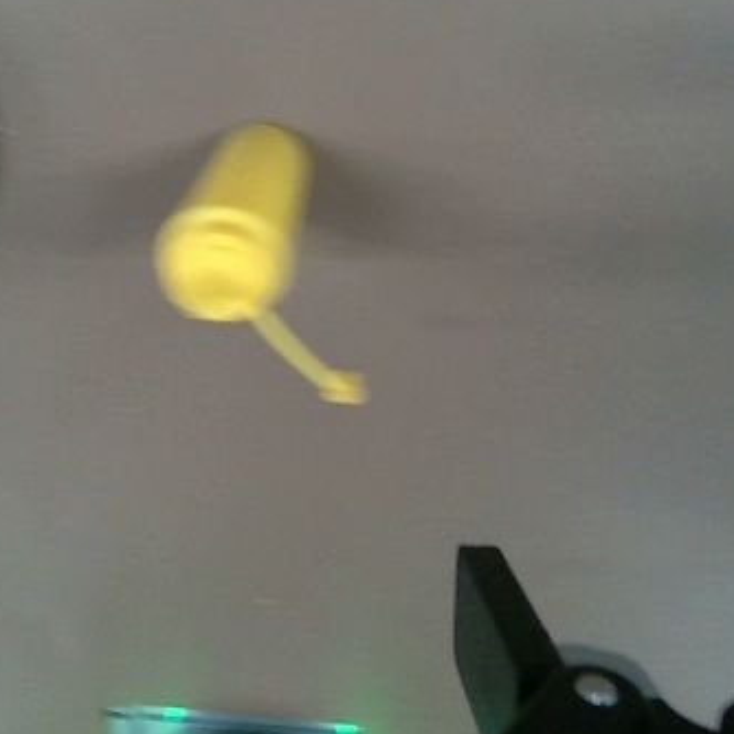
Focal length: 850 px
(1) How far forward of the tool tip is the yellow squeeze bottle, along the tool axis?
Solution: 167 mm
(2) For the gripper to line up with the yellow squeeze bottle, what vertical move in the end effector's frame is needed?
Solution: up by 42 mm
